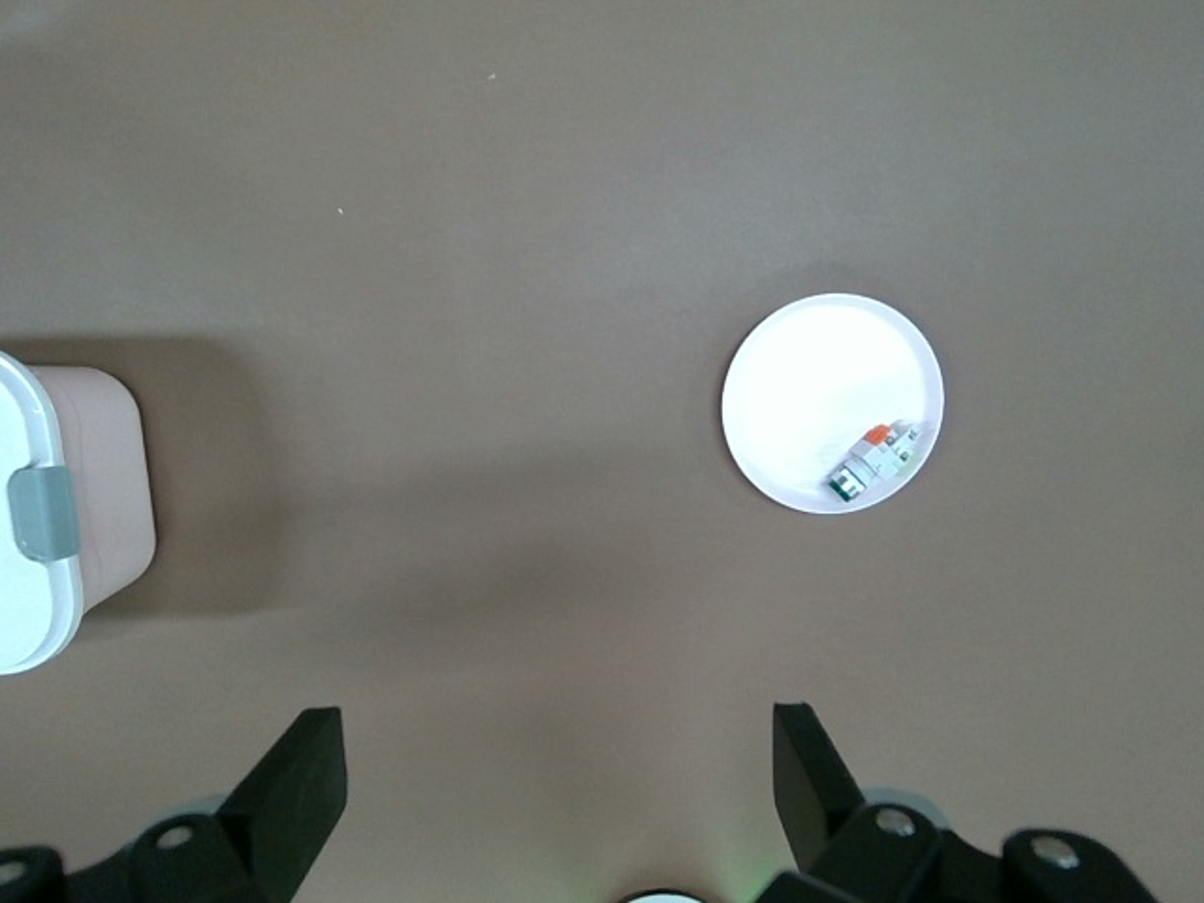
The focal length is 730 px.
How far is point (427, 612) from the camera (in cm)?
66.3
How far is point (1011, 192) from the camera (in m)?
0.59
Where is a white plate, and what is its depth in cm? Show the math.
Pixel: (834, 365)
Edge pixels: (723, 403), (943, 403)
Size in pixels = 943 - 723 = 220 px
Actual size ≈ 18.6 cm
Distance = focal length · actual size / size in pixels = 730 · 18.6 / 220 = 61.7 cm
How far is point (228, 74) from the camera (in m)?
0.59
